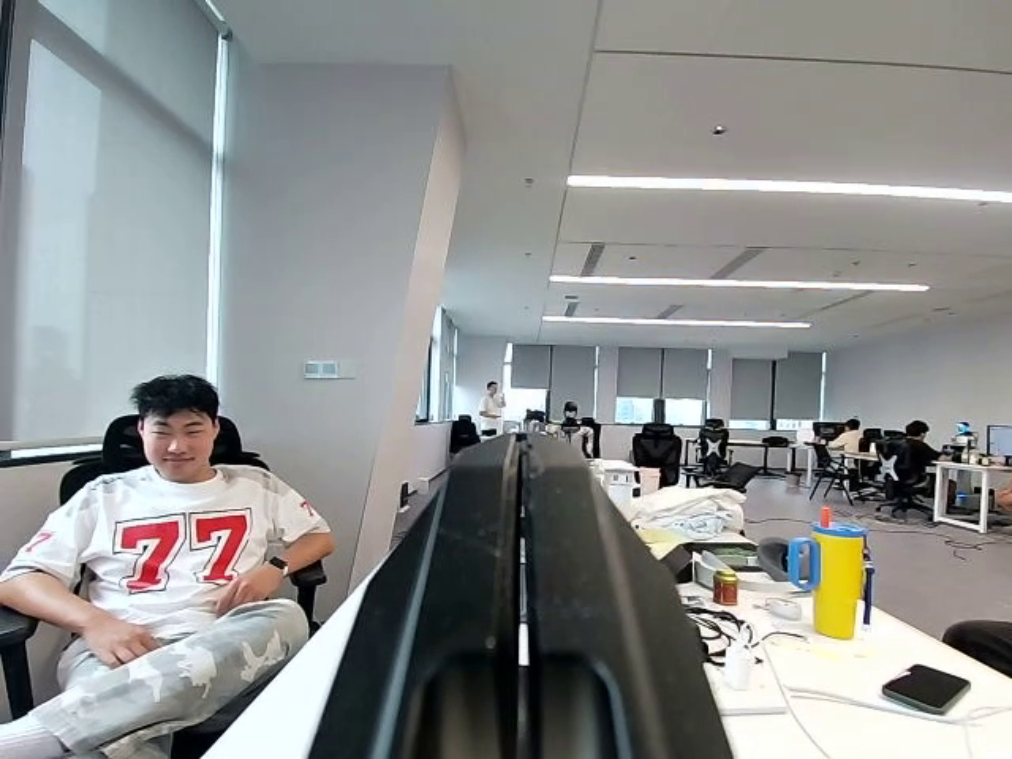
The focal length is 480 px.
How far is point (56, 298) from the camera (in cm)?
164.2
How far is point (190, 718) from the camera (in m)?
0.802
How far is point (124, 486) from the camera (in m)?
1.230
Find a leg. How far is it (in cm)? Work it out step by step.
Pixel: (169, 688)
Edges: (160, 649), (197, 722)
Size in the image = sqrt((197 - 160)^2 + (722 - 649)^2) = 82 px
Actual size ≈ 14.1 cm
Distance = focal length * actual size / size in the image = 480 * 14.1 / 82 = 82.5 cm
